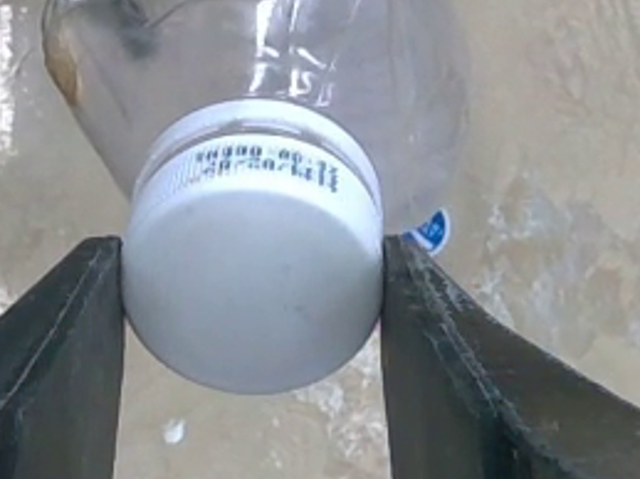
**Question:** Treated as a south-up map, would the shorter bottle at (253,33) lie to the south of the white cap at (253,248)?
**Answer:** yes

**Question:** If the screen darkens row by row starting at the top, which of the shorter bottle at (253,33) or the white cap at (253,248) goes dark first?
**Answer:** the shorter bottle

